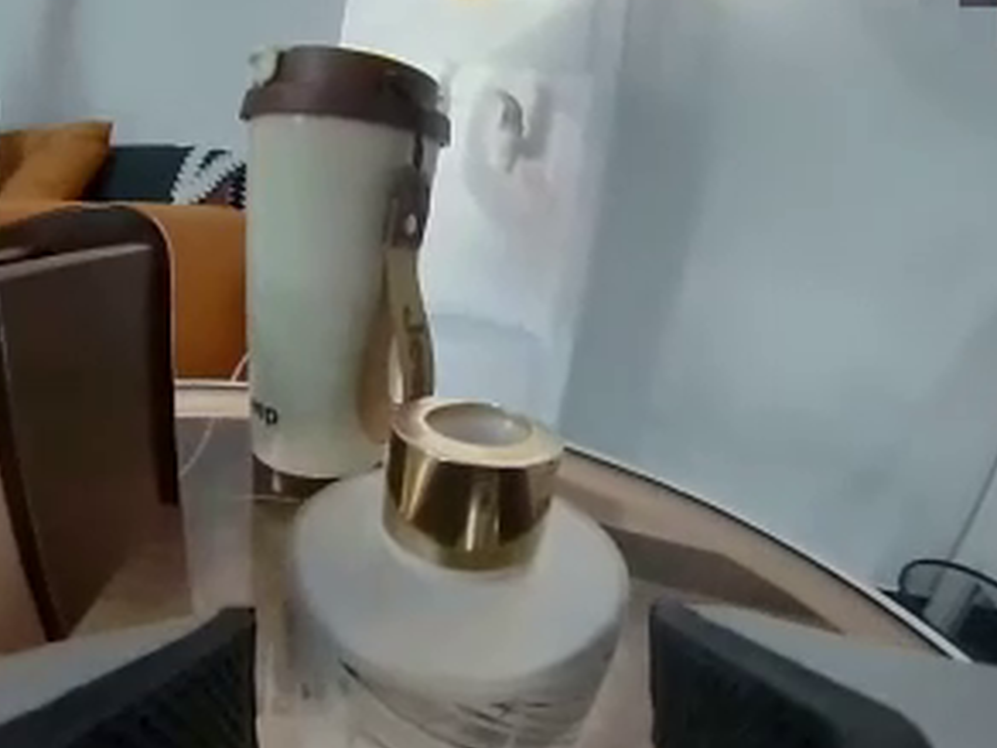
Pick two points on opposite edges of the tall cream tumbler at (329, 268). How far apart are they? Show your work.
Actual span ≈ 7.0 cm
Opposite edges: (247, 268), (414, 268)
Apparent span = 414 - 247 = 167 px
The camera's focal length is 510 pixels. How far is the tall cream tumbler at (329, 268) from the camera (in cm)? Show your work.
Depth = focal length · actual span / apparent span = 510 · 7.0 / 167 = 21.4 cm
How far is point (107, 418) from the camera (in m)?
0.15
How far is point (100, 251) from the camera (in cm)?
14.6
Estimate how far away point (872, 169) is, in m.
0.62
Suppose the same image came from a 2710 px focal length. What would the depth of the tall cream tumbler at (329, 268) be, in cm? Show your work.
Depth = focal length · actual span / apparent span = 2710 · 7.0 / 167 = 113.6 cm
